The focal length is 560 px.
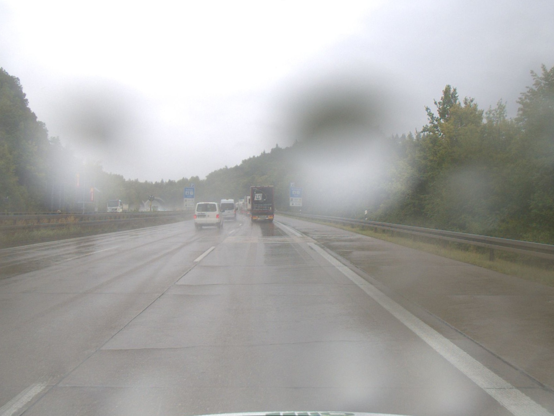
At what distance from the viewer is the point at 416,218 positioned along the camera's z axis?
1508 inches

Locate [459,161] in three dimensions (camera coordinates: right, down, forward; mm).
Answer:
(10024, -2428, 30630)

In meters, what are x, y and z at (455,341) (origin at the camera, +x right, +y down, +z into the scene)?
(2.09, 1.49, 6.53)

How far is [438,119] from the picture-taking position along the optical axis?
41.1m

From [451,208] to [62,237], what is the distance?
2060cm

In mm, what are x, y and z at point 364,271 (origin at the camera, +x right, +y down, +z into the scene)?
(2091, 1451, 13394)

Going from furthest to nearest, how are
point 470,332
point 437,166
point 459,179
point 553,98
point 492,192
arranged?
point 437,166
point 459,179
point 492,192
point 553,98
point 470,332

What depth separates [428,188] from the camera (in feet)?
121

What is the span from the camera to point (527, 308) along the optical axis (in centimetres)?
871

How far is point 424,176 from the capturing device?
113ft

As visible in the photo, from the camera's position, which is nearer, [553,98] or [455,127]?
[553,98]

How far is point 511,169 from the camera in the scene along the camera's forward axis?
2544 cm

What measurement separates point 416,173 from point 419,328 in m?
34.6

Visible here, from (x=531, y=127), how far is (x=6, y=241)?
21.7 metres

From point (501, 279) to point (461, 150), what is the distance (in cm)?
2157

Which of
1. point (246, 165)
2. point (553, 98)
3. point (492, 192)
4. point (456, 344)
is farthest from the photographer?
point (246, 165)

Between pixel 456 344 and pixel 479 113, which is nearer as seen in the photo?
pixel 456 344

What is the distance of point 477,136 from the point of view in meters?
31.9

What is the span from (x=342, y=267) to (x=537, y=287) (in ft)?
16.5

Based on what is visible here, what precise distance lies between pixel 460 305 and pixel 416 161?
29771 millimetres

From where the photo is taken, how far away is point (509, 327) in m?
7.30

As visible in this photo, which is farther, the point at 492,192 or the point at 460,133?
the point at 460,133

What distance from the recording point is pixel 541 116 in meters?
21.7
